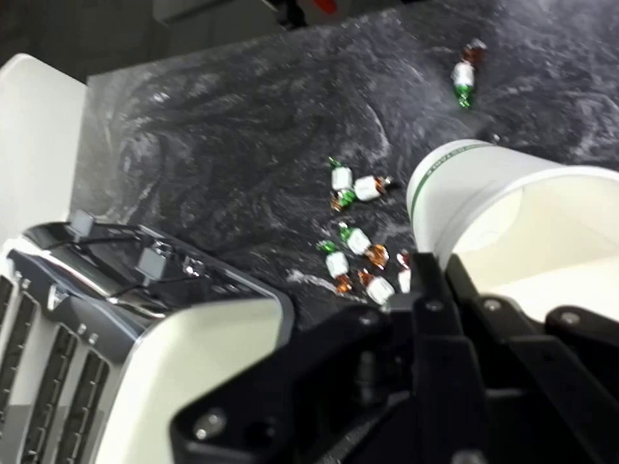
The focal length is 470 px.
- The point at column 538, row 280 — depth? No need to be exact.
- 8 inches.
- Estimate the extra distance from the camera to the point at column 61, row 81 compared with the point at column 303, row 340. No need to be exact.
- 33 inches.
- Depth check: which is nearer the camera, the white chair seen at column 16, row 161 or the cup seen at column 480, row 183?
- The cup.
